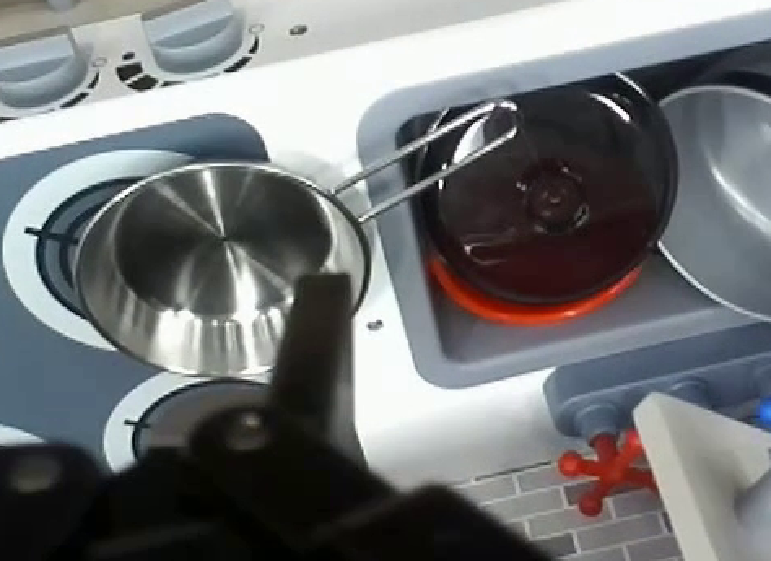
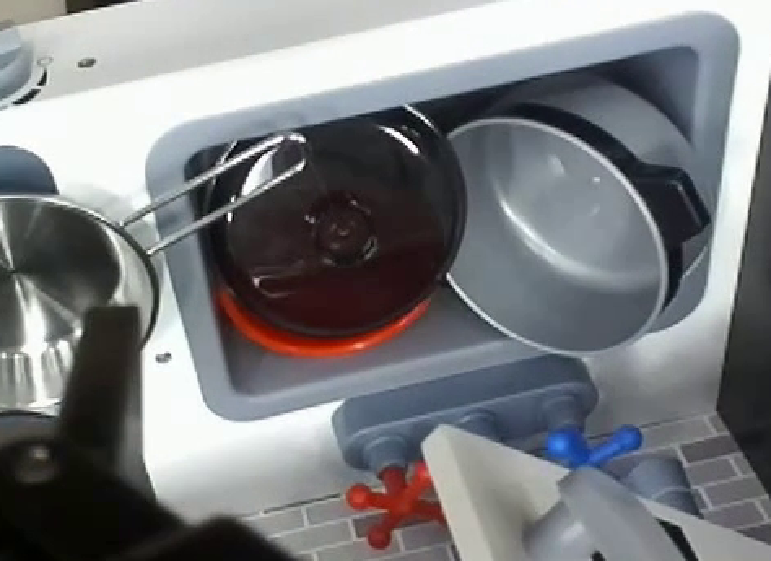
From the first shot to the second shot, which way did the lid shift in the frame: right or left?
left
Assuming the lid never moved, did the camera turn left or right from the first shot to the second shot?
right
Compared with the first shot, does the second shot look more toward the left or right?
right
